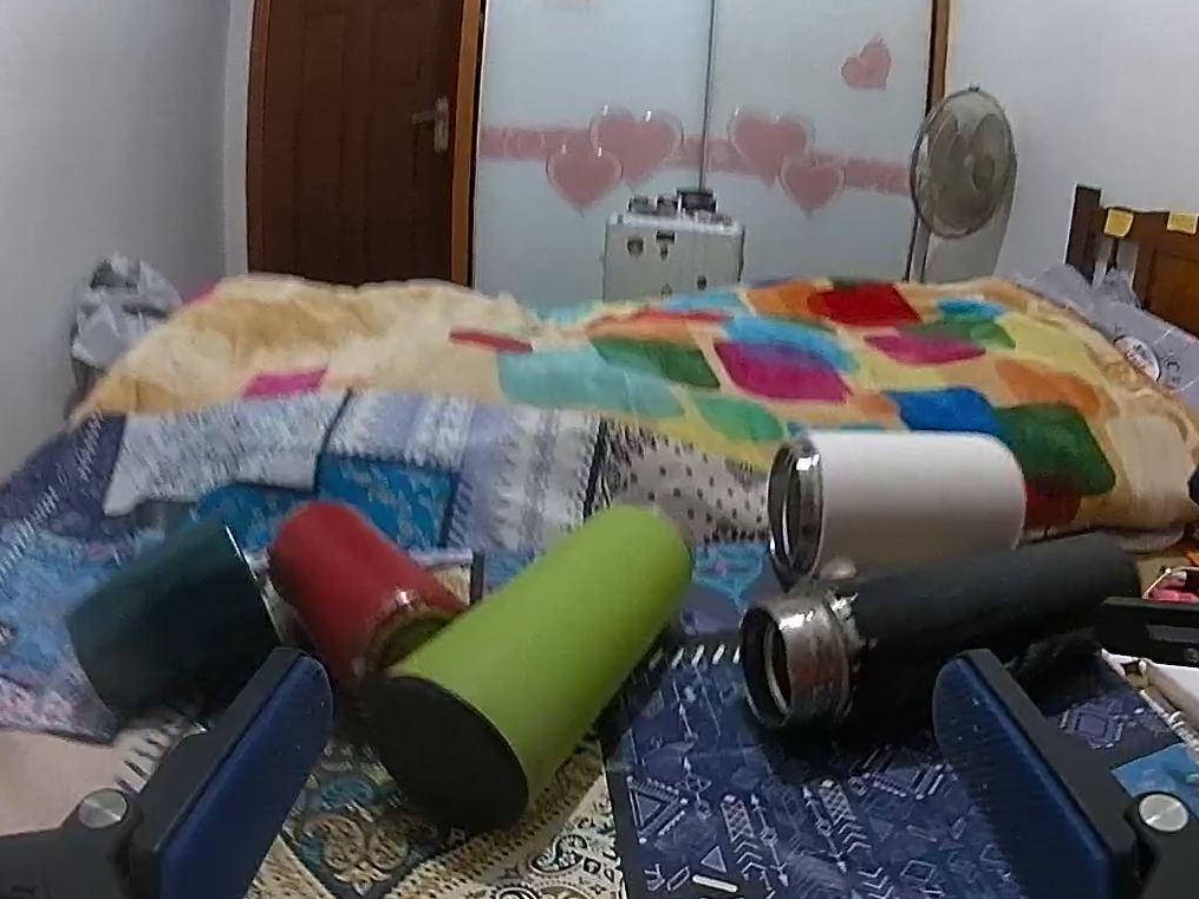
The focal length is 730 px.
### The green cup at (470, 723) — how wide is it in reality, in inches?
That'd be about 2.3 in.

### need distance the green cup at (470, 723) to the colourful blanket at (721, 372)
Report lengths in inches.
It's about 26.5 in.

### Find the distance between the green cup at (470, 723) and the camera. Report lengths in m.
Roughly 0.201 m.

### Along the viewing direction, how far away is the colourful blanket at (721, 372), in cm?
I'd say 83.5 cm.

